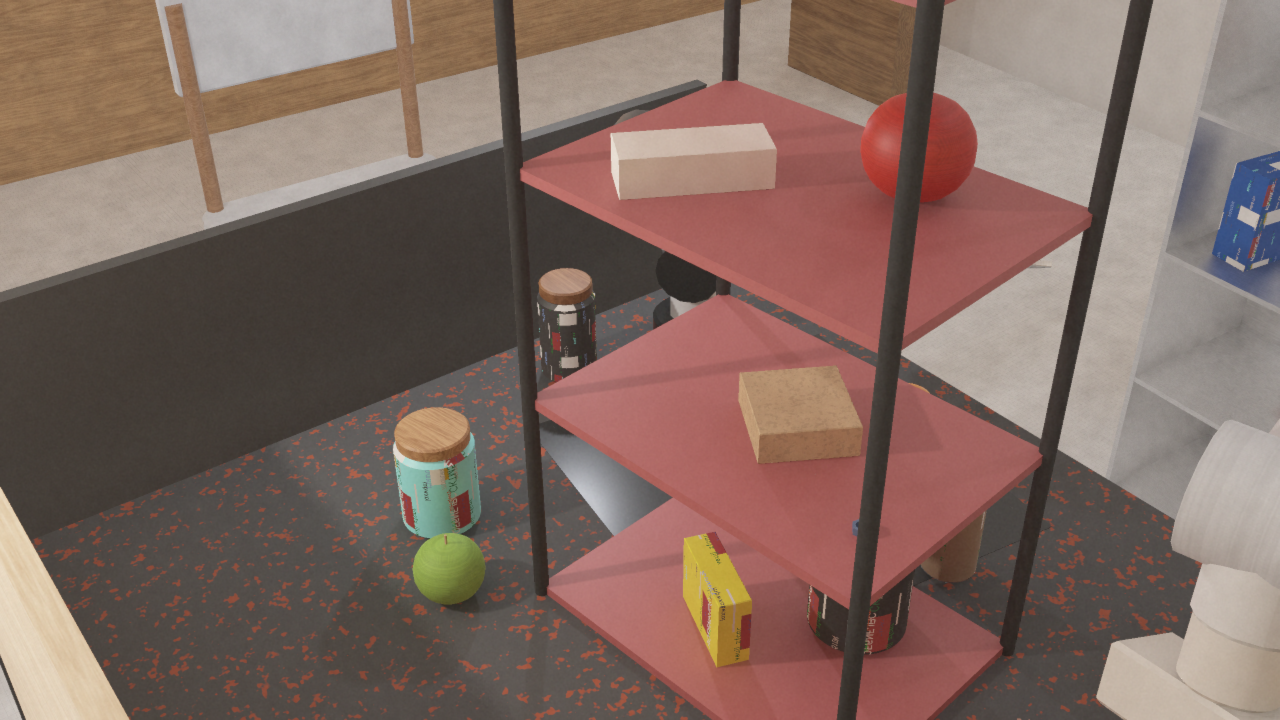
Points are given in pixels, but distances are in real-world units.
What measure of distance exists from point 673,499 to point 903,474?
0.36 metres

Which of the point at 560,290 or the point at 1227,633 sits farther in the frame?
the point at 560,290

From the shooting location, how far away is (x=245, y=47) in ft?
7.15

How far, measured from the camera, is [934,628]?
46.87 inches

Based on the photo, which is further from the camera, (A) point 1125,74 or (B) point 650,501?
(B) point 650,501

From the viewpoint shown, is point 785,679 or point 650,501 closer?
point 785,679

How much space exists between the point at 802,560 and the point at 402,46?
163.0 cm

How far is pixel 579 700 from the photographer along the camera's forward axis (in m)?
1.14

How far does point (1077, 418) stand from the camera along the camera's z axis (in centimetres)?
253.5

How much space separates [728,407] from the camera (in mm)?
1107

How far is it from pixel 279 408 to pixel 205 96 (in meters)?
2.32

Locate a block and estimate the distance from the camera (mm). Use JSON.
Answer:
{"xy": [693, 161], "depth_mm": 945}

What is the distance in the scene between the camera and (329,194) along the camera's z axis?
4.801 feet

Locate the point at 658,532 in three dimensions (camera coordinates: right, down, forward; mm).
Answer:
(18, 169, 1300)

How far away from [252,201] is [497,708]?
1.42 metres

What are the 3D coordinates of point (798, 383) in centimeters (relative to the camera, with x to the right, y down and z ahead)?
(13.0, 1.9, 108.4)

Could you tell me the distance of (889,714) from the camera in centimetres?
110.9

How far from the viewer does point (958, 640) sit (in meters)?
1.18

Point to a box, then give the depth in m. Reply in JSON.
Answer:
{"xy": [717, 599], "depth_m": 1.120}
